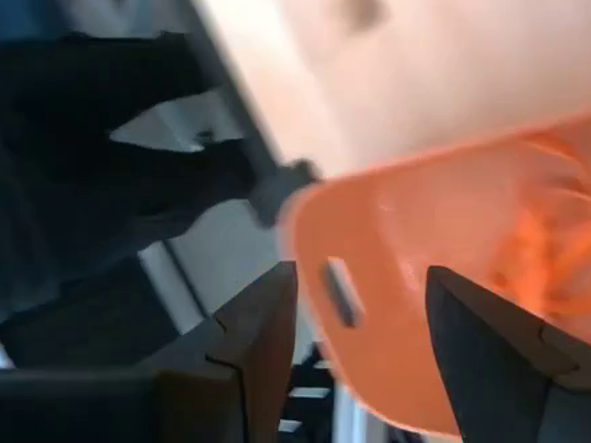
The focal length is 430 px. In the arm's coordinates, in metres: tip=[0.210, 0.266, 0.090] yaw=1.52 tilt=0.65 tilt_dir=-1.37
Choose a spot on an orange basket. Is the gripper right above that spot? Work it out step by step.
Orange basket: pixel (582, 214)
Spot straight below the gripper: (482, 164)
Offset right in the image ≈ 0.039 m
Offset up in the image ≈ -0.010 m
Image right, in the arm's axes = (cos(yaw), sin(yaw)) = (cos(1.52), sin(1.52)) = (0.051, 0.999)
Image up, in the arm's axes = (-sin(yaw), cos(yaw)) = (-0.999, 0.051)
Move = offset right × image right + offset up × image up = 0.039 × (0.051, 0.999) + (-0.010) × (-0.999, 0.051) = (0.012, 0.038) m
Target = tip + move = (0.210, 0.266) + (0.012, 0.038) = (0.222, 0.304) m
Distance to move = √(0.012² + 0.038²) = 0.040 m
Lined up (within 0.02 m)? 0.040 ≥ 0.02, so no
